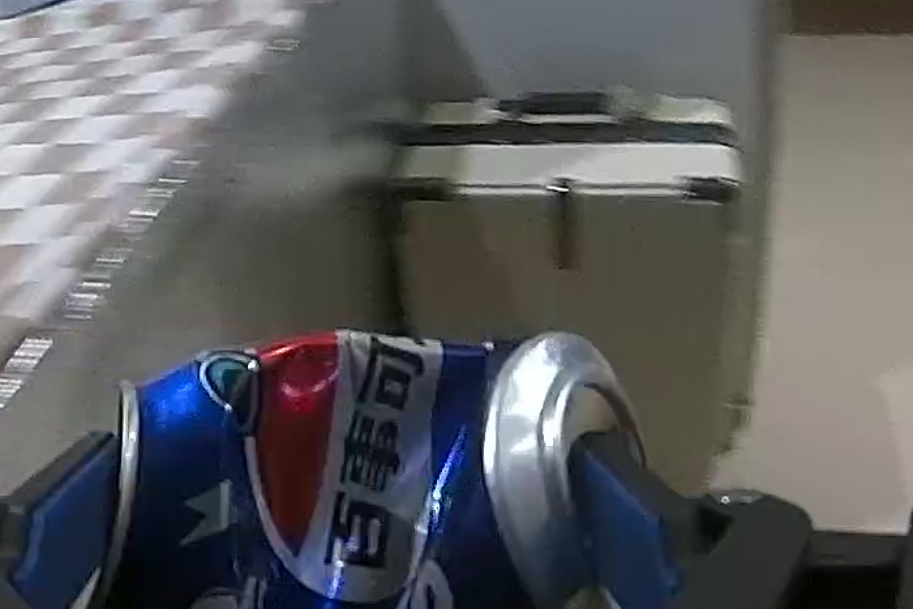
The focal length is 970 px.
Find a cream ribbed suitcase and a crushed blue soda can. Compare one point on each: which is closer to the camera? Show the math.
Cream ribbed suitcase: at (591, 214), depth ≈ 87.3 cm
Crushed blue soda can: at (344, 520), depth ≈ 11.6 cm
Compare the depths: 11.6 < 87.3
Closer: crushed blue soda can
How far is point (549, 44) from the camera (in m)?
1.032
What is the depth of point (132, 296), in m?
0.460
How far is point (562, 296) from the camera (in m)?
0.923
